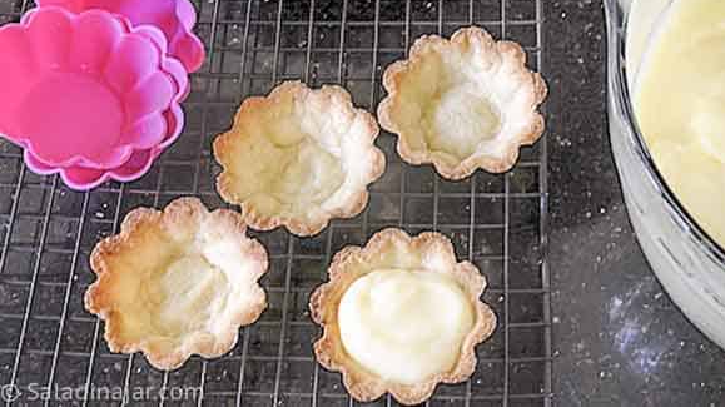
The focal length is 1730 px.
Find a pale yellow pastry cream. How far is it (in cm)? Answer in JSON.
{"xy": [405, 323], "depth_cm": 66.9}
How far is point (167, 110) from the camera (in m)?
0.714
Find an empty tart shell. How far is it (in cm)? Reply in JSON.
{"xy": [177, 283], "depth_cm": 69.3}
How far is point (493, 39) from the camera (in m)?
0.744
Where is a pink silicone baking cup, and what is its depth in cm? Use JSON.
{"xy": [127, 1], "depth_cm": 74.3}
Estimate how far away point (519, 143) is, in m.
0.705
